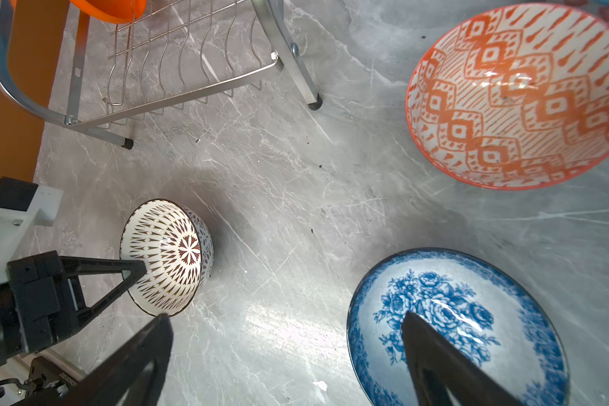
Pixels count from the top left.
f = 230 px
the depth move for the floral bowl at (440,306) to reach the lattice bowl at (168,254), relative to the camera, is farther
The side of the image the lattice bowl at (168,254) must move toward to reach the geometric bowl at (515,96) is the right.
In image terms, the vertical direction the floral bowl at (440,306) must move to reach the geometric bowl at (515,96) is up.
